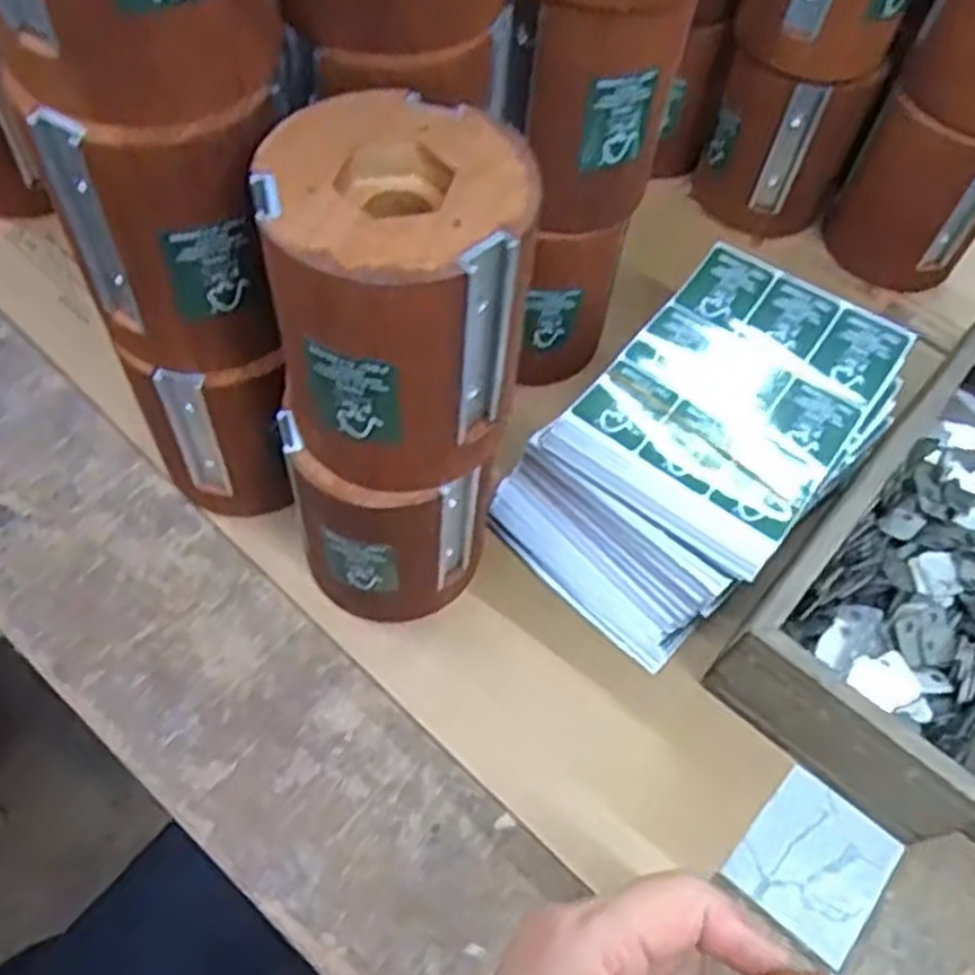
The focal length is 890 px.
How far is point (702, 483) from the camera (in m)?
0.378
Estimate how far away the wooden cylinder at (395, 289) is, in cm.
28.3
